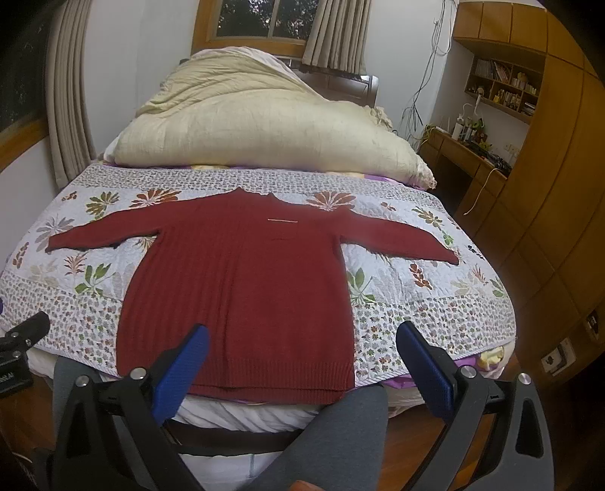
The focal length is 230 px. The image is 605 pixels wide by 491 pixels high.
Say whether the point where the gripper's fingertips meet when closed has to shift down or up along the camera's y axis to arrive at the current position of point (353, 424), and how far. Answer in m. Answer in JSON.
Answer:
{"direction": "down", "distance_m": 0.230}

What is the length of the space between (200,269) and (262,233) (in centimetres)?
19.1

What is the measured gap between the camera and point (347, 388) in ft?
1.155

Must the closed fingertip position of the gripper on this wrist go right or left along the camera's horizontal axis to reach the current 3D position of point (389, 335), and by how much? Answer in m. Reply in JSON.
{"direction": "right", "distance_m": 0.172}

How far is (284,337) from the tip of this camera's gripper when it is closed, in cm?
29.2

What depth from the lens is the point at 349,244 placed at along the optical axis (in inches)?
23.40

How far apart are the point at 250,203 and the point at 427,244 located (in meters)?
0.562

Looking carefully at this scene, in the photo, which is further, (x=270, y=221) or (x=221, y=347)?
(x=270, y=221)

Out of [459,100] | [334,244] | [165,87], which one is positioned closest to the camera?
[334,244]

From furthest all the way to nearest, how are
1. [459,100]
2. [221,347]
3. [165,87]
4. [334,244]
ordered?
1. [459,100]
2. [165,87]
3. [334,244]
4. [221,347]

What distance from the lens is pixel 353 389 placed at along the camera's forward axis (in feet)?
1.174

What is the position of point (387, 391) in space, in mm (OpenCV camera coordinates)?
(165, 262, 380)

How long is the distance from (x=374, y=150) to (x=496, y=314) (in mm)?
798

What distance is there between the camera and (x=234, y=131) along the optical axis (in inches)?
30.68

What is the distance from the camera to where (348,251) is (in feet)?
1.889

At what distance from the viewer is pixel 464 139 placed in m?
1.782

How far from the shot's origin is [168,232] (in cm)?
52.7

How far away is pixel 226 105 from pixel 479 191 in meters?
1.883

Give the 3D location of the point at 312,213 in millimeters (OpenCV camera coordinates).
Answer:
(30, -136, 695)

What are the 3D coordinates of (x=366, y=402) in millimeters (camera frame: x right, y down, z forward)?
(110, 249, 333)

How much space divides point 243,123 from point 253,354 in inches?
32.07

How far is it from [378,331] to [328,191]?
54.6 centimetres

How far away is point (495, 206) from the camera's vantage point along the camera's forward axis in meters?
1.295

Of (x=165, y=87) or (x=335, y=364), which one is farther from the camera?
(x=165, y=87)

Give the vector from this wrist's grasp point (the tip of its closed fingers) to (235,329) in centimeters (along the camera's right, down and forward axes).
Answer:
(-12.0, 9.0, 25.6)

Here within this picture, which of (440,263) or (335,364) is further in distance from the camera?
(440,263)

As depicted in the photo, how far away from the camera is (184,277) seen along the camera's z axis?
44.1cm
